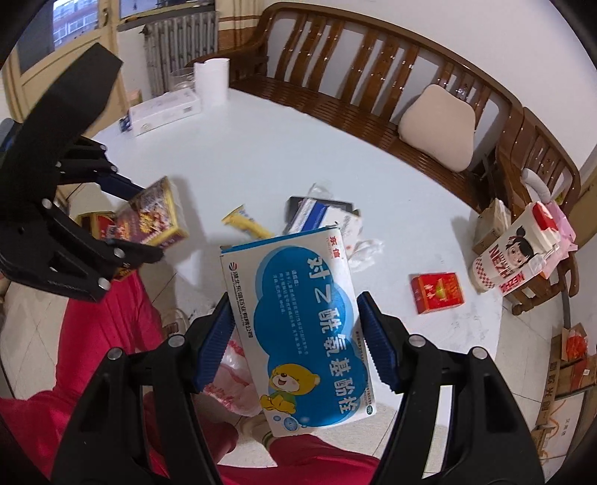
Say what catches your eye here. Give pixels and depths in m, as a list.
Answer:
- pink plastic bag [235, 381]: 0.571 m

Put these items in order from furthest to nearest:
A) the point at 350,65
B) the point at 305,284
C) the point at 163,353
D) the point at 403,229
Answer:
1. the point at 350,65
2. the point at 403,229
3. the point at 305,284
4. the point at 163,353

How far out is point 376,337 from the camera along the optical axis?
85mm

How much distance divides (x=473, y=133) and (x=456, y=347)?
3.646ft

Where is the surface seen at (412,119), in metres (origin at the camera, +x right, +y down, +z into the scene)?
(0.555, -0.584, 0.912)

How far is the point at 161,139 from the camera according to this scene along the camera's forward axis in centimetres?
42.0

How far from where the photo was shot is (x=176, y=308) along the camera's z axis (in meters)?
0.715

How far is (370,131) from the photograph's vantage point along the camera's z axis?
1.013 metres

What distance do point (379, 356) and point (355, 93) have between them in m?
1.399

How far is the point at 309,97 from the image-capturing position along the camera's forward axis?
3.742 ft

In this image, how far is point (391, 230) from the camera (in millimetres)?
370

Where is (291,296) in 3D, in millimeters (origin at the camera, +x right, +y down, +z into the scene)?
(-3, 25, 101)

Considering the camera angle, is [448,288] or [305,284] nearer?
[305,284]

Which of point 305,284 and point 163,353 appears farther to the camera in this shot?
point 305,284

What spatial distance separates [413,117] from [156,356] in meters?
1.223

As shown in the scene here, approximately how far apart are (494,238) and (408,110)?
890 mm

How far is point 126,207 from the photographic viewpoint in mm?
161

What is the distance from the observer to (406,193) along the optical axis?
430mm
